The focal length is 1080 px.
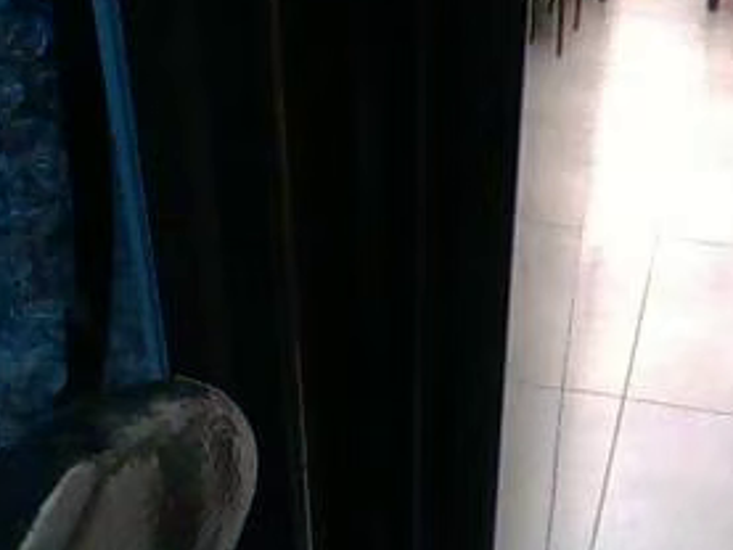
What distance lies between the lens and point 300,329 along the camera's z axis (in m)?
0.237

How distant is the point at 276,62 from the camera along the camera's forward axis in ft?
0.669

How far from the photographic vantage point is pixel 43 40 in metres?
0.207

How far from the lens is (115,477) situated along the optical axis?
0.246 feet

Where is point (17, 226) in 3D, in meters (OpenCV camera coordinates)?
(-0.069, -0.009, 0.220)

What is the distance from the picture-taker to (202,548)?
96 mm

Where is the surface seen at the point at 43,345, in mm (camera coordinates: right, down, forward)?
(-67, 15, 230)

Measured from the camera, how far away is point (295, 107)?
212 mm

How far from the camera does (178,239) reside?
22.6 cm

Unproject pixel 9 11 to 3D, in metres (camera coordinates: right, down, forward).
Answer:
(-0.065, -0.048, 0.204)

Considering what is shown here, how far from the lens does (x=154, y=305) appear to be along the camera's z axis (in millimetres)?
234

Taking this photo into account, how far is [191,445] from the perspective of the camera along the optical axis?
9.1 centimetres

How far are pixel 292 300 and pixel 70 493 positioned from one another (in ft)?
0.529
